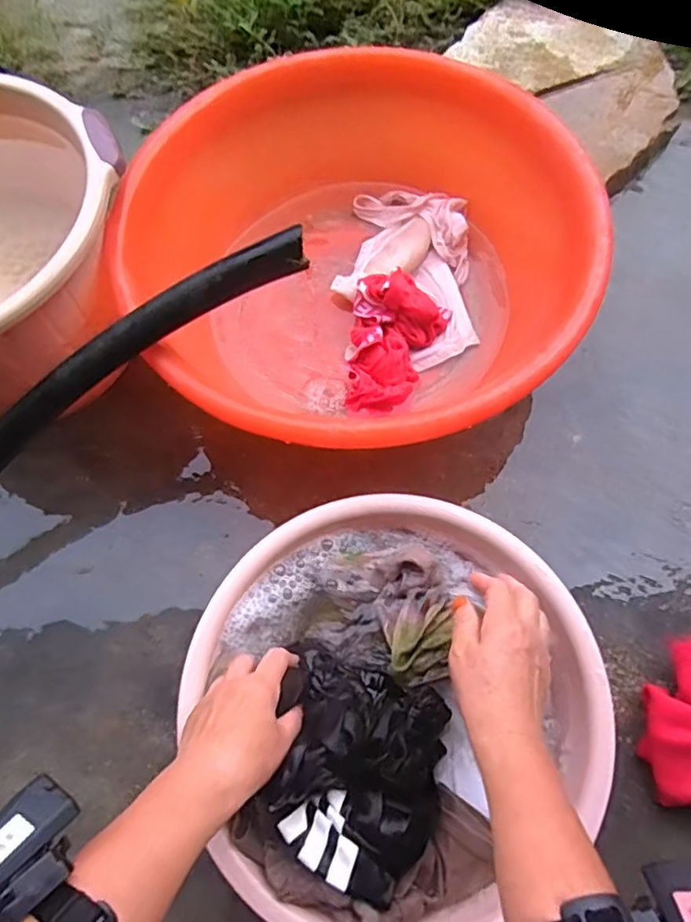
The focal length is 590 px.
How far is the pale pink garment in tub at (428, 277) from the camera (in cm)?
78.9
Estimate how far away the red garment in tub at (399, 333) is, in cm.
71.7
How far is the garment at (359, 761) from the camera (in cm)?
45.1
